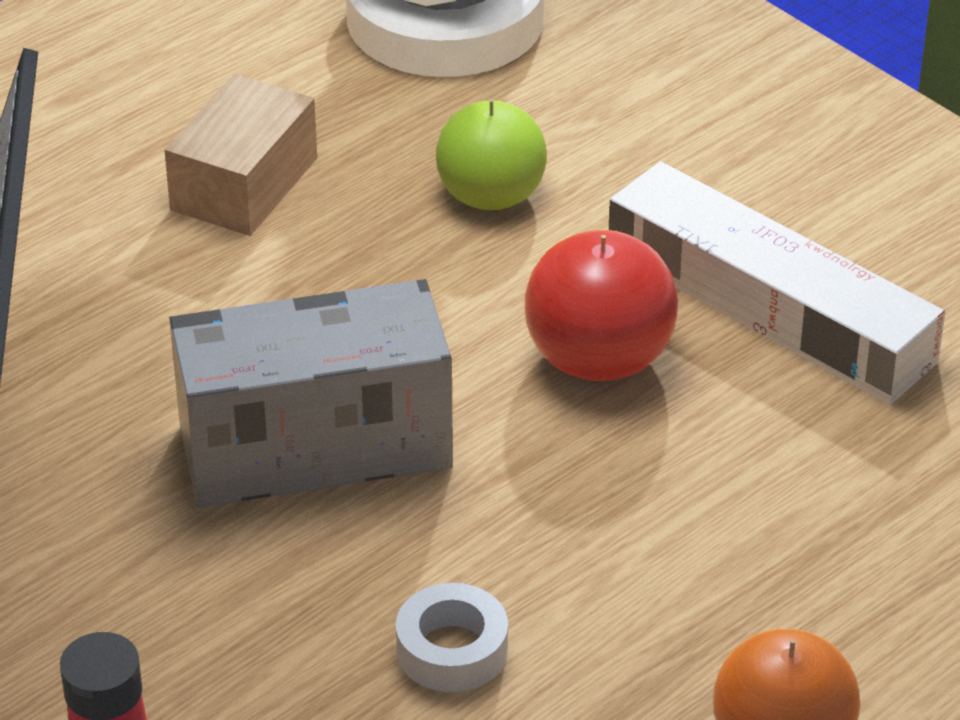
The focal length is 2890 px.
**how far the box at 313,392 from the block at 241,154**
A string stretched from the box at 313,392 to the block at 241,154 would measure 0.23 m.

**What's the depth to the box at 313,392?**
The box at 313,392 lies at roughly 1.45 m from the camera.

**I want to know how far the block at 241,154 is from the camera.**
The depth of the block at 241,154 is 1.63 m.

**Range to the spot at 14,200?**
The camera's distance to the spot at 14,200 comes out to 1.37 m.

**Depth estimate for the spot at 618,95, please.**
The camera is separated from the spot at 618,95 by 1.74 m.

